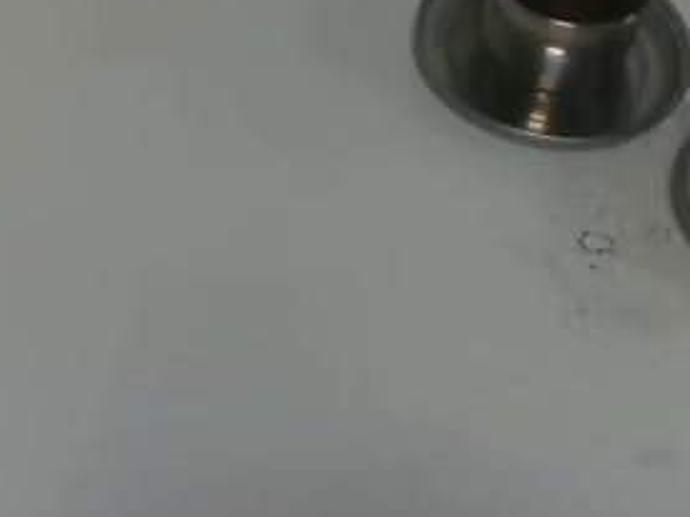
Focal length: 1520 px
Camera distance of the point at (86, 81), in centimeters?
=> 49.9
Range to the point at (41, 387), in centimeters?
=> 42.0
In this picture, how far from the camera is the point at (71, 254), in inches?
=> 17.8
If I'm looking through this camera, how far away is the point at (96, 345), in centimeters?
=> 43.0
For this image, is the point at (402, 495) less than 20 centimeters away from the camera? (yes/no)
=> No
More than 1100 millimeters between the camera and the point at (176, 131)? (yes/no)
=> No
